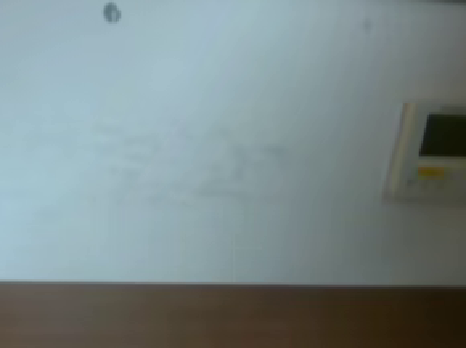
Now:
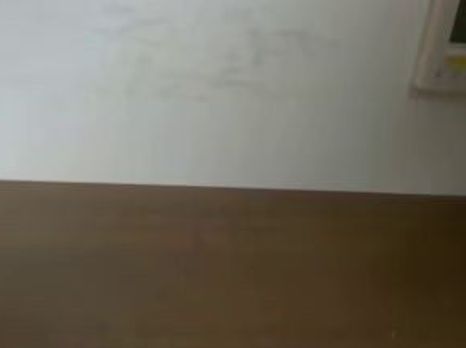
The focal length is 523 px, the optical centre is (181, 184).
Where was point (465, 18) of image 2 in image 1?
[432, 134]
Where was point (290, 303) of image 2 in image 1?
out of view
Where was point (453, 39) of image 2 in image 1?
[423, 152]
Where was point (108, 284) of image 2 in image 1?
out of view
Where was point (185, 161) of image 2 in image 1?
[171, 261]
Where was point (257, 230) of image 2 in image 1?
[239, 337]
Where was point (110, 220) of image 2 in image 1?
[99, 329]
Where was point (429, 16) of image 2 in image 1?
[399, 132]
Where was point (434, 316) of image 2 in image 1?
out of view
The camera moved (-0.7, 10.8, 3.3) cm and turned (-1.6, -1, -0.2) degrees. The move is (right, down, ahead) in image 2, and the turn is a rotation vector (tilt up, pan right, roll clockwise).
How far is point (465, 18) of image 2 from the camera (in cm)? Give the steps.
In image 1: (432, 134)
Lens distortion: small
Without the rotation = (432, 134) rotated by (1.6, 1, 0.2) degrees = (444, 120)
Shift in y = 120 - 18 = 102 px
Pixels from centre = 120 - 184 = -64 px
Depth = (focal length * move down - pixels from centre * move ahead) / shift = (523 * 10.8 - (-64) * 3.3) / 102 = (5648.4 - (-211.2)) / 102 = 5859.6 / 102 = 57.4 cm
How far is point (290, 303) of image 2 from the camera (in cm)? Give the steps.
In image 1: out of view, so can't triangulate
Depth by eye ≈ 44.5 cm
